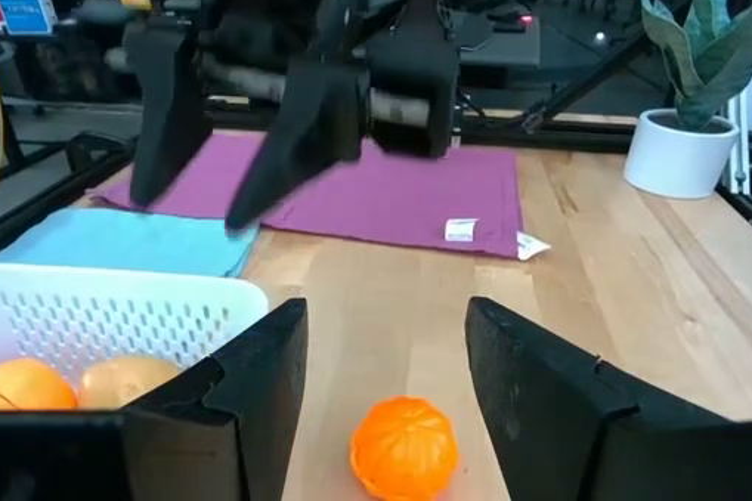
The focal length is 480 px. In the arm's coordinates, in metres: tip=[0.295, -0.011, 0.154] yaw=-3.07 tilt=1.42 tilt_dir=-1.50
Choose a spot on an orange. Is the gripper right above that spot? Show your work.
Orange: at (405, 445)
Going straight down, the gripper lands: below the picture
Offset right in the picture: about 0.020 m
Offset up in the picture: about 0.068 m
Picture right, in the arm's axes = (cos(yaw), sin(yaw)) = (cos(-3.07), sin(-3.07)) = (-0.997, -0.072)
Picture up, in the arm's axes = (-sin(yaw), cos(yaw)) = (0.072, -0.997)
Move = offset right * picture right + offset up * picture up = 0.020 * (-0.997, -0.072) + 0.068 * (0.072, -0.997) = (-0.015, -0.069) m
New position = tip + move = (0.295, -0.011) + (-0.015, -0.069) = (0.280, -0.080) m
Length of the move = sqrt((-0.015)^2 + (-0.069)^2) = 0.071 m
Lined up (within 0.02 m)? 0.071 >= 0.02, so no
